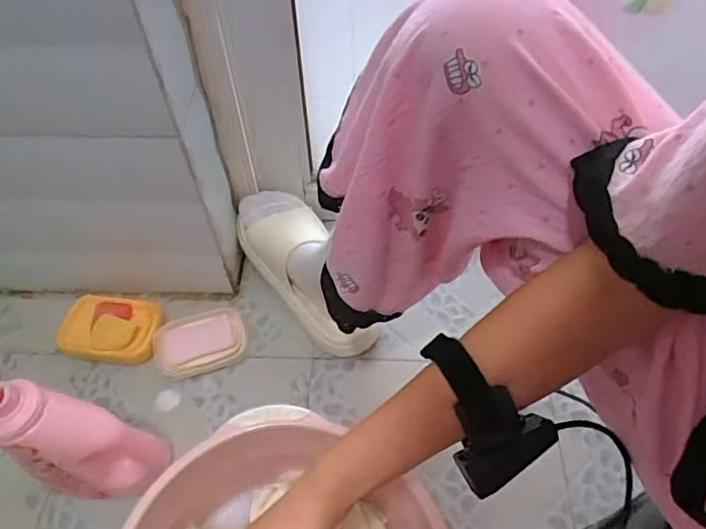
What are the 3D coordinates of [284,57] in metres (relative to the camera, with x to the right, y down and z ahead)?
(-0.078, -0.233, 0.608)

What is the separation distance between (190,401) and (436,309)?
1.155ft

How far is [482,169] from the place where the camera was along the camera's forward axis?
1.229ft

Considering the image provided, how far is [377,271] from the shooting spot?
0.50m

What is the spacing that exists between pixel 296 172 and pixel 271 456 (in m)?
0.39

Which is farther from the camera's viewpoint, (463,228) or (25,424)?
(25,424)

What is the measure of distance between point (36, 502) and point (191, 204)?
422 millimetres

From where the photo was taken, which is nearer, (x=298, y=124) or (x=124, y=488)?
(x=124, y=488)

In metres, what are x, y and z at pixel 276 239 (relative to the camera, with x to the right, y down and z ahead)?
(-0.104, -0.034, 0.726)

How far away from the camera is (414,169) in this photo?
0.43 metres

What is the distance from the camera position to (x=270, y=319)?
76.8 cm

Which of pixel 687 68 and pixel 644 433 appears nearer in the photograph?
pixel 644 433

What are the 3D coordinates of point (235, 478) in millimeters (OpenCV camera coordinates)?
(-126, 229, 573)

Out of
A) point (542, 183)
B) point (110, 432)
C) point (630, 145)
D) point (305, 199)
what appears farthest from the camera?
point (305, 199)

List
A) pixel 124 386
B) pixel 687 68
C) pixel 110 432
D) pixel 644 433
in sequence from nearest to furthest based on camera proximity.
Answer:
pixel 644 433 → pixel 110 432 → pixel 687 68 → pixel 124 386

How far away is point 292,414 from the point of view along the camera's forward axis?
0.55m

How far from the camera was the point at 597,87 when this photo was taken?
334 mm

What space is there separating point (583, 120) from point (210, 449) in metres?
0.44

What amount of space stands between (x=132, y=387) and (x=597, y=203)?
2.029 ft

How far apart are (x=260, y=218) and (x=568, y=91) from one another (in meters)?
0.49

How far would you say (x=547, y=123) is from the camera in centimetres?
33.4

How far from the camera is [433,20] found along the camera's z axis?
34.4cm

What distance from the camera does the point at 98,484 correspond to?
581mm
